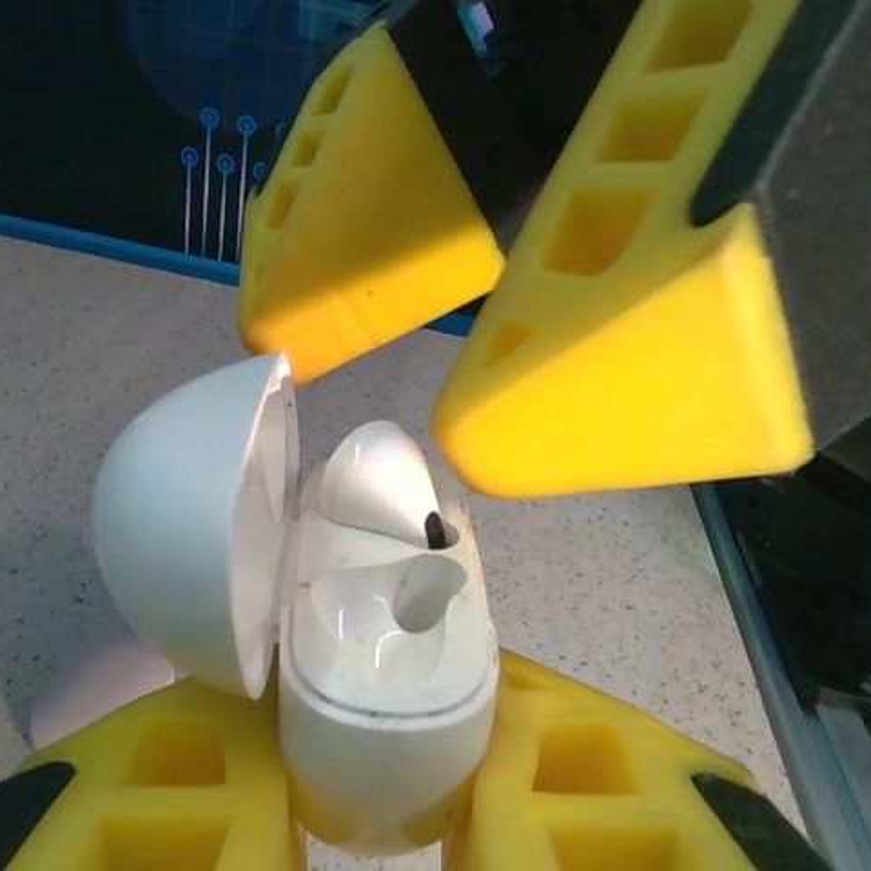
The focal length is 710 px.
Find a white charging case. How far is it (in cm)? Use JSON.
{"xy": [389, 708], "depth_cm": 5.7}
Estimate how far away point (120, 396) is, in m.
0.469
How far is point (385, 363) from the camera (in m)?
0.569
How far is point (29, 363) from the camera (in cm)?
48.5
